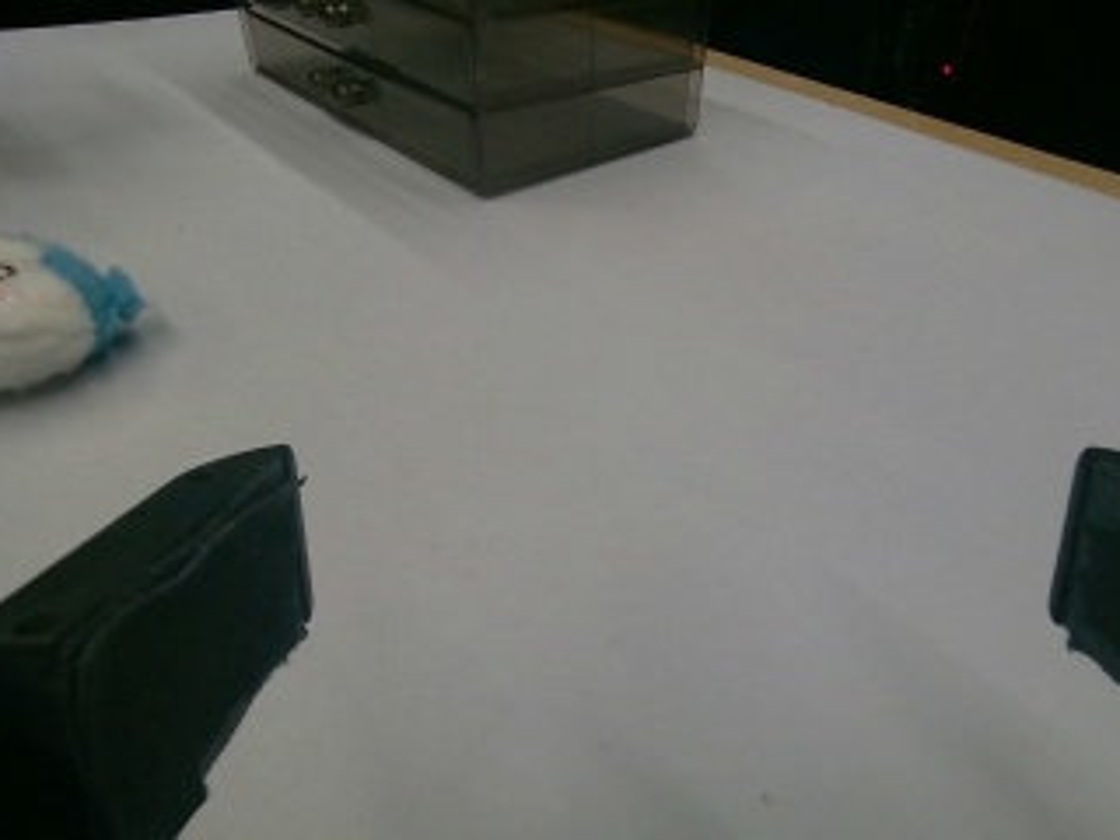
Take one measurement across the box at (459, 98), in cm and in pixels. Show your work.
Real size ≈ 20.1 cm
Edges: (309, 98), (698, 98)
Apparent size = 698 - 309 = 389 px
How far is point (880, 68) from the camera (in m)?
1.634
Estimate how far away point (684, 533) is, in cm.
17.8
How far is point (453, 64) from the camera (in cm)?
29.7
